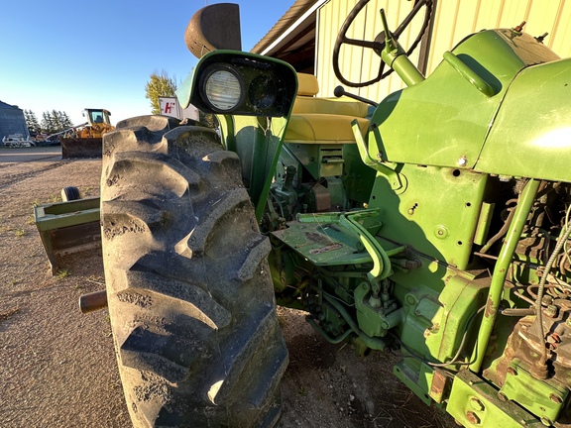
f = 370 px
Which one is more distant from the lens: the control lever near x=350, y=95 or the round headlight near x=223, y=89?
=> That's the control lever.
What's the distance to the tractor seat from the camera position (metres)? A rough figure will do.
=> Looks like 1.8 m.
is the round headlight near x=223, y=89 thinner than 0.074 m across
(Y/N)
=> N.
